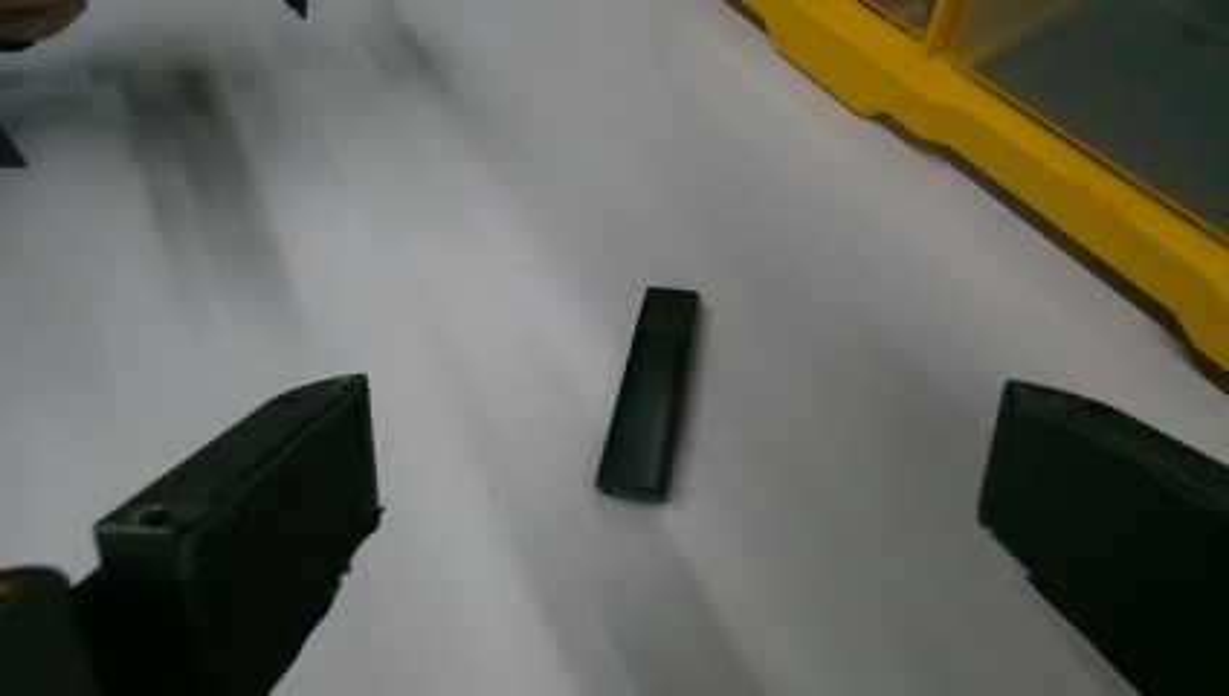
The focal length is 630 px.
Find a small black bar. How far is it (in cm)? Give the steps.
Location: (639, 456)
Edges: (620, 387), (683, 400)
Apparent span = sqrt((683 - 620)^2 + (400 - 387)^2) = 64 px
Real span: about 1.7 cm
Distance = focal length * real span / apparent span = 630 * 1.7 / 64 = 16.7 cm
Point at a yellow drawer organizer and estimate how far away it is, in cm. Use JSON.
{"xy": [1068, 91], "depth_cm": 16.8}
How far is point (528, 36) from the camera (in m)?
0.274
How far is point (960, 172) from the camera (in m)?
0.205
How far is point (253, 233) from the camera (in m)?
0.231
